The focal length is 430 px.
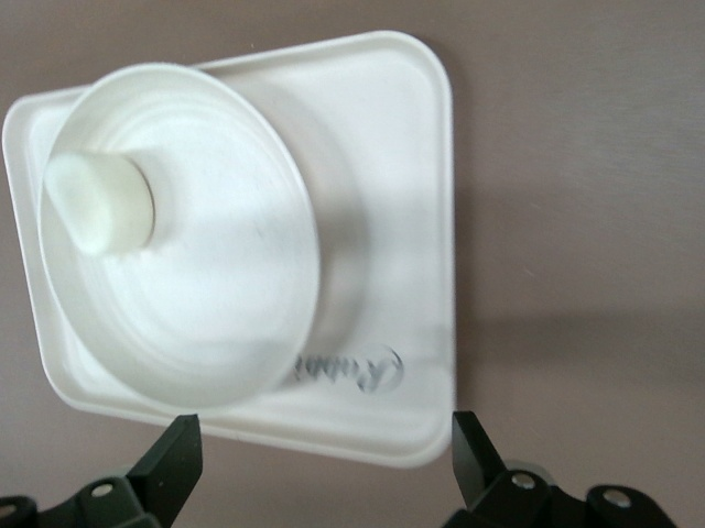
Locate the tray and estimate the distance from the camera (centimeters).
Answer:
(386,165), 21.3 centimeters

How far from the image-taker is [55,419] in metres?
0.351

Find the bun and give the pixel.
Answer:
[99,204]

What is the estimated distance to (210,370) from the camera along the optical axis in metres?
0.277

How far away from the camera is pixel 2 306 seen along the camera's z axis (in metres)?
0.349

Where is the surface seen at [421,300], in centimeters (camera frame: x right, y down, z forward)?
(3.4, 1.8, 22.0)

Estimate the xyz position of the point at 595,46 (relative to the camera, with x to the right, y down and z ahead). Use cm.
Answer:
(10.2, -9.3, 18.0)

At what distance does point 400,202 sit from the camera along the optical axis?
0.214 m

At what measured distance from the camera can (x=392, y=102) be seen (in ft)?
0.677

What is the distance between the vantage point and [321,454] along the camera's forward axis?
26.5cm

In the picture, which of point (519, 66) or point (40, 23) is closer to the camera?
point (519, 66)

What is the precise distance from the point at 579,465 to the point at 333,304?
15.1 centimetres

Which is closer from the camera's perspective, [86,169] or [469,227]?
[469,227]

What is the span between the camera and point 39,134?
0.971ft

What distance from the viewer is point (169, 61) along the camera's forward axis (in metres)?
0.251

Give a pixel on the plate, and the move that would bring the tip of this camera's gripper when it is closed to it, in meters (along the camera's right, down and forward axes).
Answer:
[220,286], offset (-0.072, -0.047, 0.097)

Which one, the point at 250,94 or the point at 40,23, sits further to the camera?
the point at 40,23

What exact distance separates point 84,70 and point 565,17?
283mm

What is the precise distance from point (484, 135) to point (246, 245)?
143mm

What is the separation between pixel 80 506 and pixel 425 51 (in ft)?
0.672
